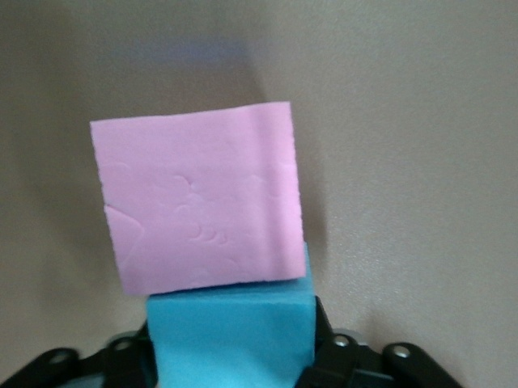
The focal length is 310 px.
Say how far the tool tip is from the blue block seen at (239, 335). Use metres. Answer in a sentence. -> The distance from the fingertips to the blue block seen at (239, 335) is 0.056 metres.
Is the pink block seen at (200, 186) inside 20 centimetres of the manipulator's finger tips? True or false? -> true
